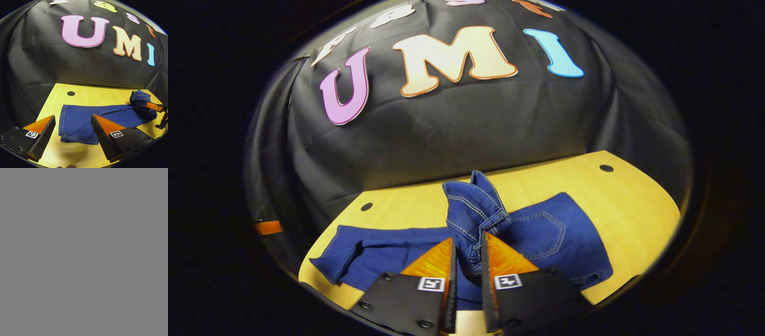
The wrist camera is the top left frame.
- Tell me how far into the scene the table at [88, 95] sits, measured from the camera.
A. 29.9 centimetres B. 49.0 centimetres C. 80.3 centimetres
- B.
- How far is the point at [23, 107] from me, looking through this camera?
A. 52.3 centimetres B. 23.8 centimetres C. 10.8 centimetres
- A.
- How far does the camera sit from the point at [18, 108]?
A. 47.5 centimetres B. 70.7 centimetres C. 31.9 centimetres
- A.
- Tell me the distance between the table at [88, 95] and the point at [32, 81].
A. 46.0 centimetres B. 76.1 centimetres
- A.
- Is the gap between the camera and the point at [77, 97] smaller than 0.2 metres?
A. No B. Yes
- A.
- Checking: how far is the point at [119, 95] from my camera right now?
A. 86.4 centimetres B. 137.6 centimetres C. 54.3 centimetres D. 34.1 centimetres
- C.
